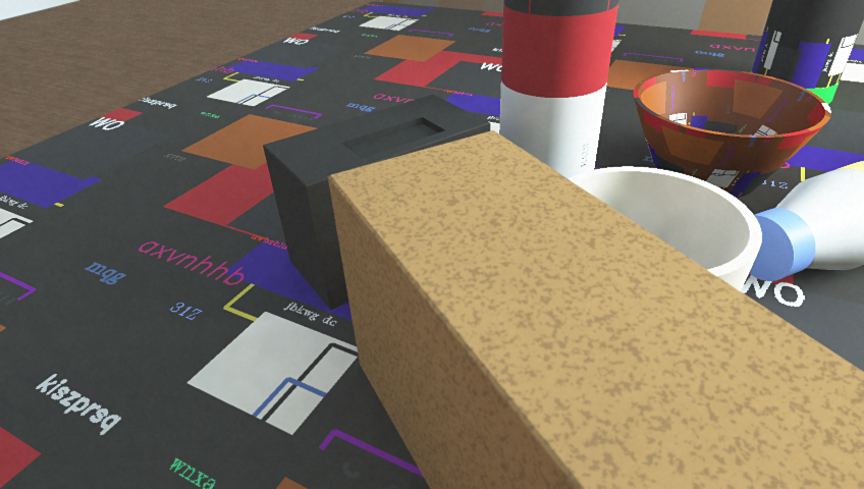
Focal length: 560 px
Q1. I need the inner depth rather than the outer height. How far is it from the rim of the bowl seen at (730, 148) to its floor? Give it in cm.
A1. 5

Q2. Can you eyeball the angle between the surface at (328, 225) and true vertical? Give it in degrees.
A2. 0

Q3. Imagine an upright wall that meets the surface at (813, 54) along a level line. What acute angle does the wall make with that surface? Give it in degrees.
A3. 0

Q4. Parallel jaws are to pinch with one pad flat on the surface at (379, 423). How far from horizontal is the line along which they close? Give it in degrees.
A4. 90

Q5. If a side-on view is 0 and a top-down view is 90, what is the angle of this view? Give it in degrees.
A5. 36

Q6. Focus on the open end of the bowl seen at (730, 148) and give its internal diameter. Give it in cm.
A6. 10

